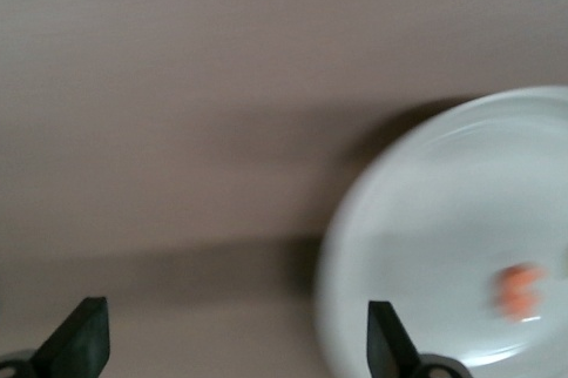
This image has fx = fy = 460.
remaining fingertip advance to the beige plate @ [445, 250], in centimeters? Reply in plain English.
The axial distance from the jaws to the beige plate @ [445, 250] is 8.0 centimetres.
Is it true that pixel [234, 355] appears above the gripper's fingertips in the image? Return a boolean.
False.
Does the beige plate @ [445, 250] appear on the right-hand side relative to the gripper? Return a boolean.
True
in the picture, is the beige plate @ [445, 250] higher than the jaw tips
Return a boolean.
True.
